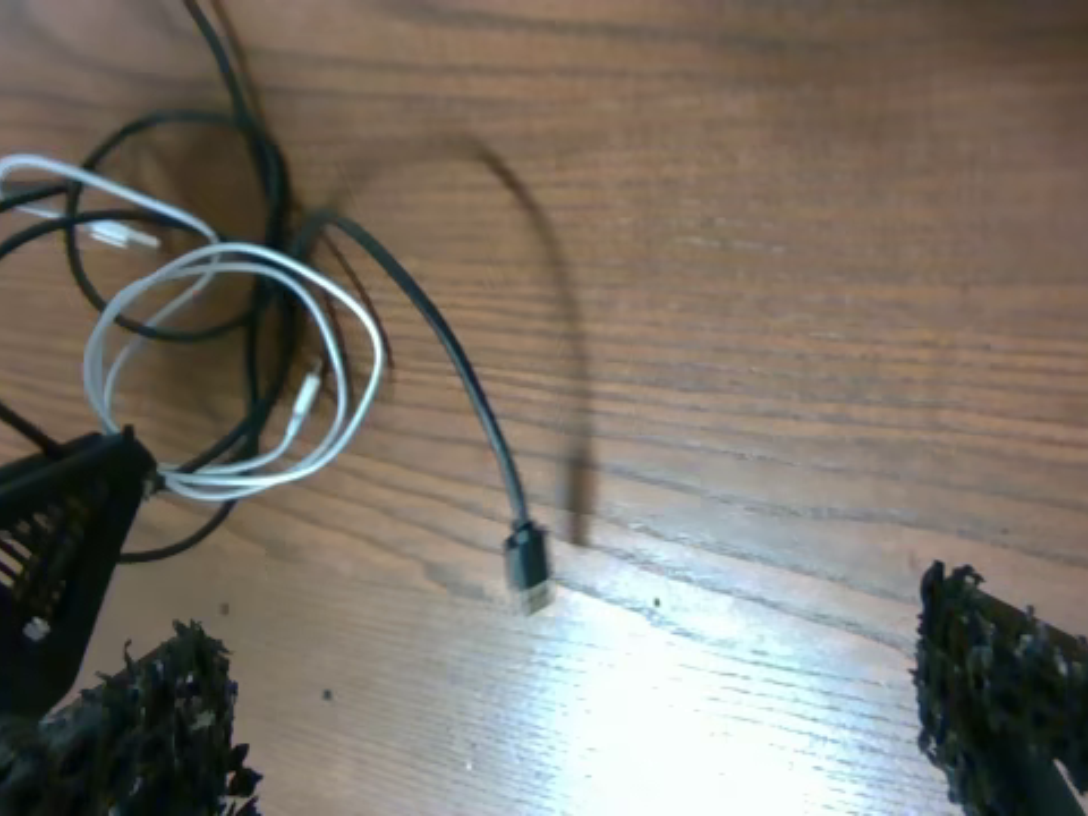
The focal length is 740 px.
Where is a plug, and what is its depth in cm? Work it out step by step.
Pixel: (527, 563)
Opposite edges: (522, 522), (533, 612)
Apparent span = √((533 − 522)² + (612 − 522)²) = 91 px
True span ≈ 3.6 cm
Distance from the camera = focal length × true span / apparent span = 740 × 3.6 / 91 = 29.3 cm
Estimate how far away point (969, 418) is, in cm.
22.3
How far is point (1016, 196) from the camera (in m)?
0.211
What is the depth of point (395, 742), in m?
0.317
